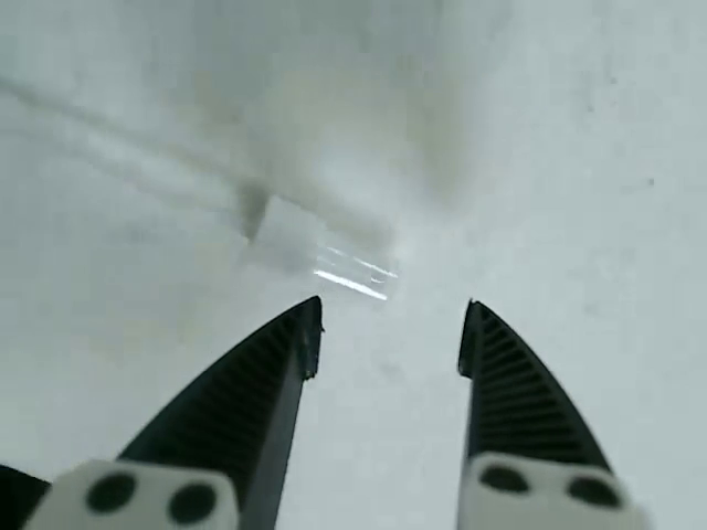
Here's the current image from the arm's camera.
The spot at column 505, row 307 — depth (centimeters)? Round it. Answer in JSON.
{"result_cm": 17}
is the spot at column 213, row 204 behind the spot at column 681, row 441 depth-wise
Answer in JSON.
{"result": false}
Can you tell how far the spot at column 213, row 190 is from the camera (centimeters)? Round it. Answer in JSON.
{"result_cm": 15}
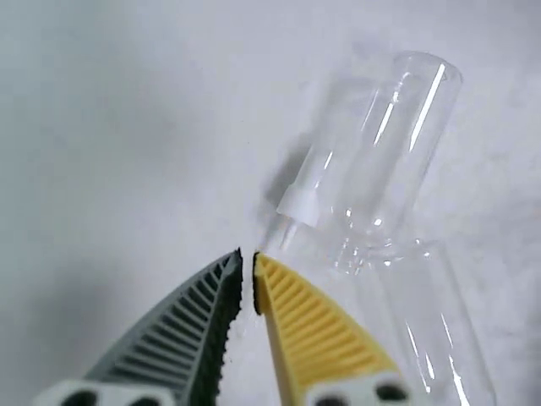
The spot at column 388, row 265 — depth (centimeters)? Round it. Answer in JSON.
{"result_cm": 21}
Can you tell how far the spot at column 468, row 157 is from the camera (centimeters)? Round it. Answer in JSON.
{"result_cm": 22}
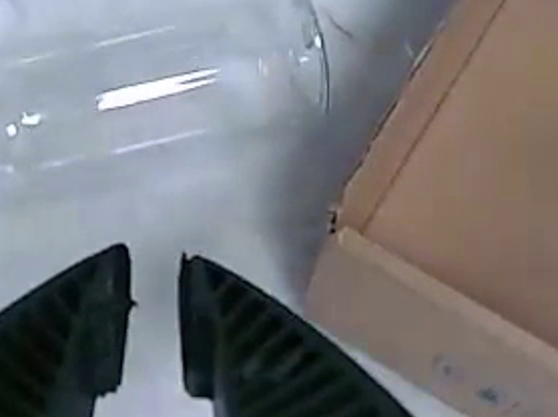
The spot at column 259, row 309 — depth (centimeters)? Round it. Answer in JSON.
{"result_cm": 13}
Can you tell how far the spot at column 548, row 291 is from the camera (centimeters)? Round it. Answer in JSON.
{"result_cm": 24}
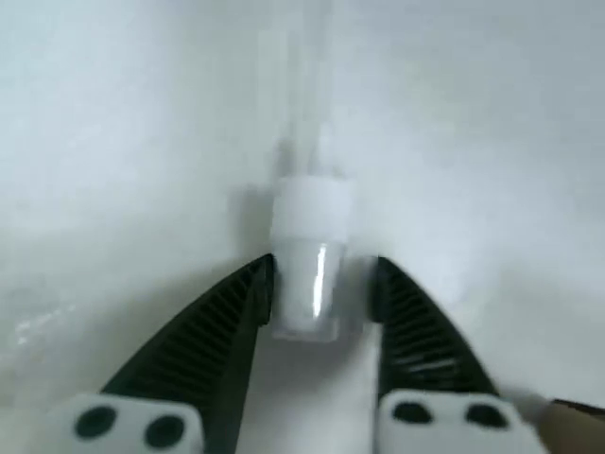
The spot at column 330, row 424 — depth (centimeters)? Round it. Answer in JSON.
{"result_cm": 15}
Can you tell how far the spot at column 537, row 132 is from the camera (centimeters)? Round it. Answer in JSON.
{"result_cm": 16}
